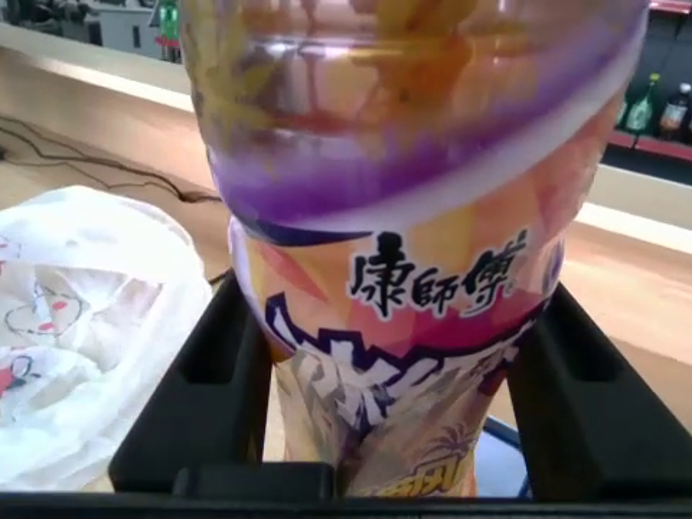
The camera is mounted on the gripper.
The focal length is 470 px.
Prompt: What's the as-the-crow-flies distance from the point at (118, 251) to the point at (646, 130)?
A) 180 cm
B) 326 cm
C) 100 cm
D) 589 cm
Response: A)

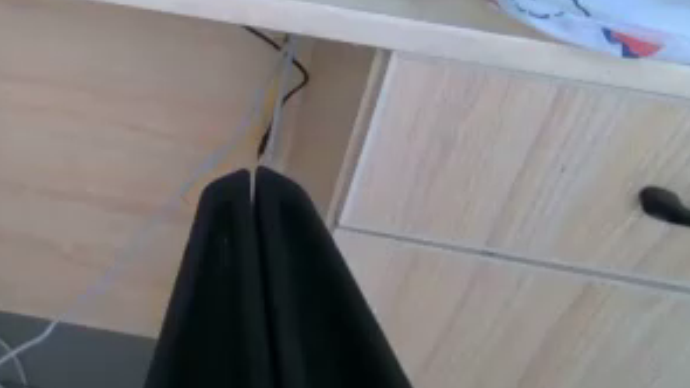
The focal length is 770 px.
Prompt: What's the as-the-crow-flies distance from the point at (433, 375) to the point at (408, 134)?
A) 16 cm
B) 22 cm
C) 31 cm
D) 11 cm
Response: B)

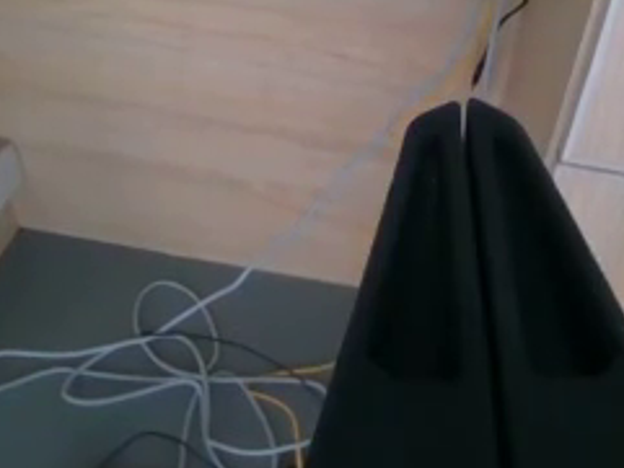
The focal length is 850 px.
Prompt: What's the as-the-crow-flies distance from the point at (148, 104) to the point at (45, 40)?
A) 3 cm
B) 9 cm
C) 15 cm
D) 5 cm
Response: C)

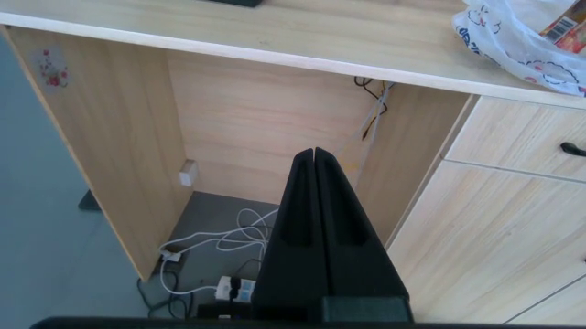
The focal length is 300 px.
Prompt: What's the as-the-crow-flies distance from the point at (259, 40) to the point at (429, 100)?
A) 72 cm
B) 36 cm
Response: B)

